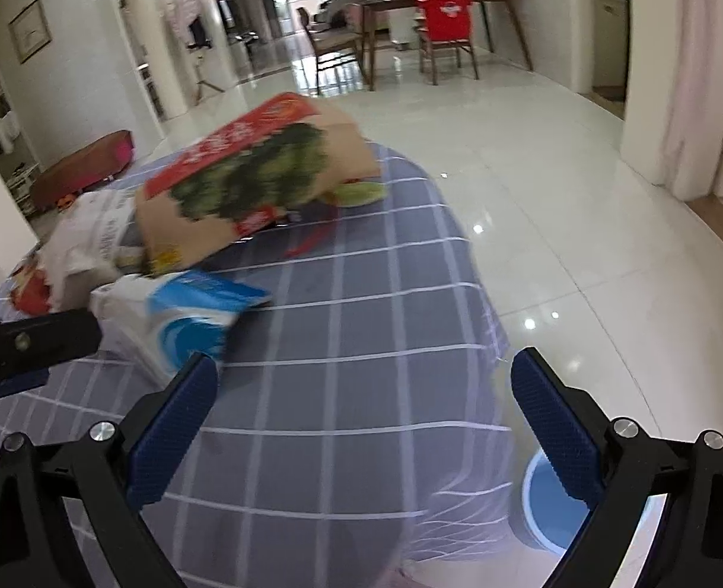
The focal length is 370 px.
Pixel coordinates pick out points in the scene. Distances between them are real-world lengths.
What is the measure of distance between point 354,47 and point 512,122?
151.3cm

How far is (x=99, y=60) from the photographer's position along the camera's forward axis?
1917 mm

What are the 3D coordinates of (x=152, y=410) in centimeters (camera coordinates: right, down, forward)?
(-5.1, 3.0, 7.7)

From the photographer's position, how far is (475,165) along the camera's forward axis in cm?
154.7

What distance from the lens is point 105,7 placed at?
170.4 cm

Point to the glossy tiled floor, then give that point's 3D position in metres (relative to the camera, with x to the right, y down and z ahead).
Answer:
(570, 217), at (0.792, -0.268, 1.197)

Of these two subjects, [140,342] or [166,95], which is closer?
[140,342]

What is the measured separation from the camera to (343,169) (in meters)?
0.223

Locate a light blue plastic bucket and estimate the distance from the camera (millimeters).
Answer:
[547,508], 578 millimeters

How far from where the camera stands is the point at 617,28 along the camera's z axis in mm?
1629

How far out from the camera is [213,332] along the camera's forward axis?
0.167 m

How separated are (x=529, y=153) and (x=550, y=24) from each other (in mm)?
1460

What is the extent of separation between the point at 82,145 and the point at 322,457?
3551mm

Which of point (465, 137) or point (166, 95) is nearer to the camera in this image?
point (465, 137)

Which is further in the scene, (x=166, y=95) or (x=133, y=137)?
(x=166, y=95)

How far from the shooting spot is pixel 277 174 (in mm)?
220

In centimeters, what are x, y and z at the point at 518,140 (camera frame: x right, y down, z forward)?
(81.7, -77.3, 164.9)

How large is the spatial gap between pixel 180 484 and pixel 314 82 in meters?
3.523

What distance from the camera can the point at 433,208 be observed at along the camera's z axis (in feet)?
0.769
